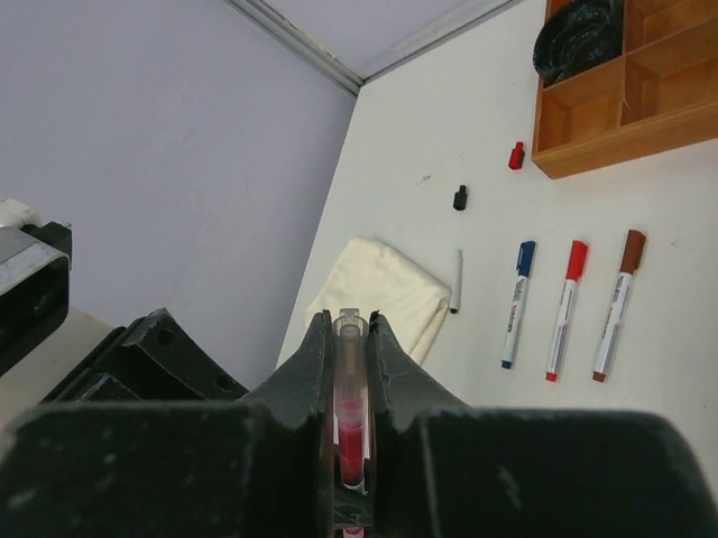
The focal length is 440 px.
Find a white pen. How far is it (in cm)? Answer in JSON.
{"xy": [527, 249], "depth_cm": 47.3}
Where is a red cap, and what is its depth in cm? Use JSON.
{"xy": [579, 249], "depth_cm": 42.8}
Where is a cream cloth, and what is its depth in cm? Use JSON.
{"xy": [373, 279], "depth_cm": 64.6}
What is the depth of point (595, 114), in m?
0.472
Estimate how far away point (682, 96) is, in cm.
40.7
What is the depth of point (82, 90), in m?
0.660
